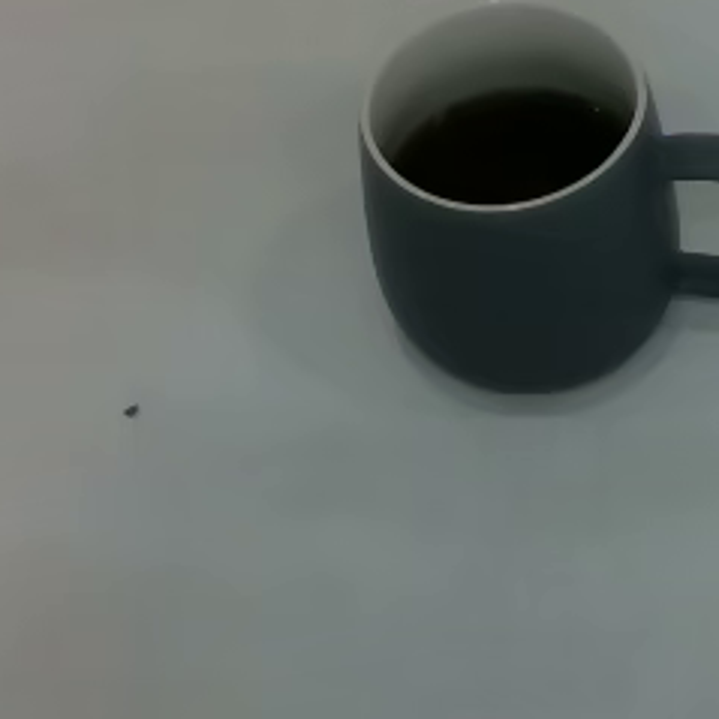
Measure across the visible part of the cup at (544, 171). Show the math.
Real span ≈ 11.7 cm
Endpoints: (462, 12), (637, 349)
Apparent span = √((637 - 462)² + (349 - 12)²) = 380 px
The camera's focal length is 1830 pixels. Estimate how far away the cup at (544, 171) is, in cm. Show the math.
Distance from the camera = focal length · real span / apparent span = 1830 · 11.7 / 380 = 56.3 cm
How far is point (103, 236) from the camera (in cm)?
61.8
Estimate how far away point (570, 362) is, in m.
0.571
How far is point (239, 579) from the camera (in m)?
0.552
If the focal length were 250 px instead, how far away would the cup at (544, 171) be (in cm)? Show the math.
Distance from the camera = focal length · real span / apparent span = 250 · 11.7 / 380 = 7.7 cm
